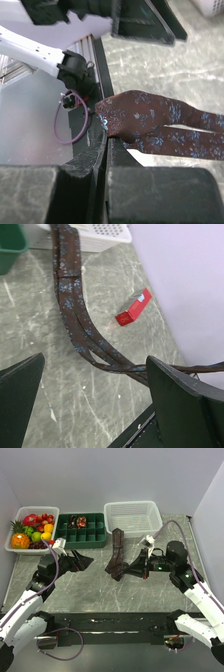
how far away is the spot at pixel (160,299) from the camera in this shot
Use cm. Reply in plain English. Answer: Measured from the camera, the spot at pixel (160,299) is 83 cm away.
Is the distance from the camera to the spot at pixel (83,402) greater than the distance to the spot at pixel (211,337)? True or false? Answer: False.
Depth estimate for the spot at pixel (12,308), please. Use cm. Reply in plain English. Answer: Relative to the camera, the spot at pixel (12,308) sits at a depth of 34 cm.
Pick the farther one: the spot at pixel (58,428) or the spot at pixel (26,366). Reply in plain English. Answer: Between the spot at pixel (58,428) and the spot at pixel (26,366), the more distant from the lens is the spot at pixel (58,428).
